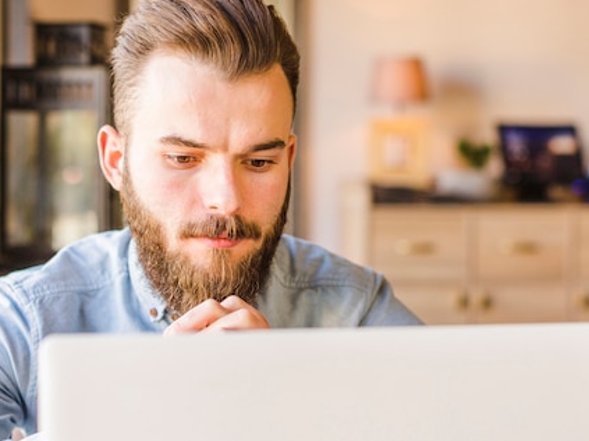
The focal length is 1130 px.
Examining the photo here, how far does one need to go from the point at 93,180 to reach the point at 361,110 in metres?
2.26

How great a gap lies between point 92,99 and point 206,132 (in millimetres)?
1796

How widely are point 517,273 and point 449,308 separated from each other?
32 cm

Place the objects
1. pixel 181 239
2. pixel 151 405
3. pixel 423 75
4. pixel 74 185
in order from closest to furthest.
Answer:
pixel 151 405
pixel 181 239
pixel 74 185
pixel 423 75

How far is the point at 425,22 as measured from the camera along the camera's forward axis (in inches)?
197

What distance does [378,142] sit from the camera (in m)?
5.00

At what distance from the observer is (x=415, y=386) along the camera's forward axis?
2.45ft

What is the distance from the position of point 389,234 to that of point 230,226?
3.33 m

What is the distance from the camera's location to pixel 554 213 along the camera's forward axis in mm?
4625

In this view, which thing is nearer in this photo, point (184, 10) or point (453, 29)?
point (184, 10)

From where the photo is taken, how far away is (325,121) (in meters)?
5.04

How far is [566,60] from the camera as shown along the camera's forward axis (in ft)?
16.7

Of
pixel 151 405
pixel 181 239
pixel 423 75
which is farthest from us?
pixel 423 75

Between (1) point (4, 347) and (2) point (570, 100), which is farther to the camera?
(2) point (570, 100)

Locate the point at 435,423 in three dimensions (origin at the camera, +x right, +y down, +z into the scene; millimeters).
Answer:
(94, 136, 752)

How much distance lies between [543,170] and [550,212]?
1.09ft

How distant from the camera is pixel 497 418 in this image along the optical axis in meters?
0.76

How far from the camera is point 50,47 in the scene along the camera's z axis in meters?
3.04

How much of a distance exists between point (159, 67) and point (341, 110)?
3779mm

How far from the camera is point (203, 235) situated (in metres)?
1.24

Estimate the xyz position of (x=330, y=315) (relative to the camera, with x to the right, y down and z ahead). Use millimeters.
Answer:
(49, 127, 1514)

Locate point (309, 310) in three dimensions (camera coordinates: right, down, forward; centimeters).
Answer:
(2, 12, 152)

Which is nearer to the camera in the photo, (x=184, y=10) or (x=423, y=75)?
(x=184, y=10)
